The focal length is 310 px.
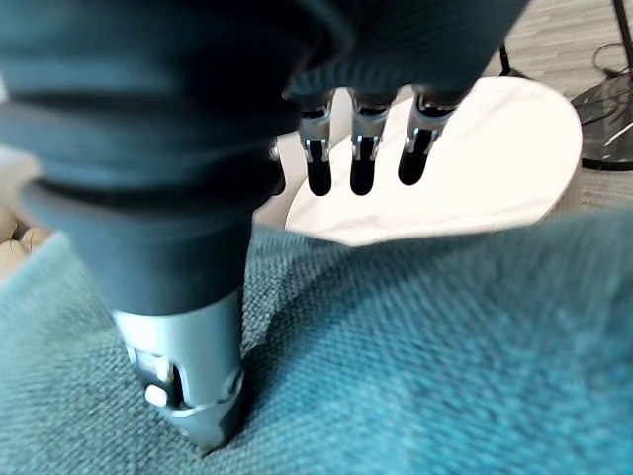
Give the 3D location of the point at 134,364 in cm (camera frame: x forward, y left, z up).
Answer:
(7.1, 3.8, -2.6)

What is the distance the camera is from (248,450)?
80 millimetres

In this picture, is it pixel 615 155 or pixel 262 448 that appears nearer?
pixel 262 448

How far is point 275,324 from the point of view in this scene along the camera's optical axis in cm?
9.0

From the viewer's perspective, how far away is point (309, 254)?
0.10 metres

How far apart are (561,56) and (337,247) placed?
1.30m

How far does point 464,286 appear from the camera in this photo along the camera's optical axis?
6.9 centimetres

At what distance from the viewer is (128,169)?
48 millimetres

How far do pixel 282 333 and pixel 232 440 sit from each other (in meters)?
0.03

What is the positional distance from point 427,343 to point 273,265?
0.05 m

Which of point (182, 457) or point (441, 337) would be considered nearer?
point (441, 337)

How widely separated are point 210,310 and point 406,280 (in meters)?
0.05

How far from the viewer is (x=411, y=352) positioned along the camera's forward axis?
0.07 meters

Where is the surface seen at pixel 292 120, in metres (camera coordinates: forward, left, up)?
(0.065, 0.002, 0.027)

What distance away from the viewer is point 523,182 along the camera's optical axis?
445 millimetres

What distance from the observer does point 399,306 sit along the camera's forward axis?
0.07 m

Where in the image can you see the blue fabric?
(445, 346)

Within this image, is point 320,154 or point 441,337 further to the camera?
point 320,154
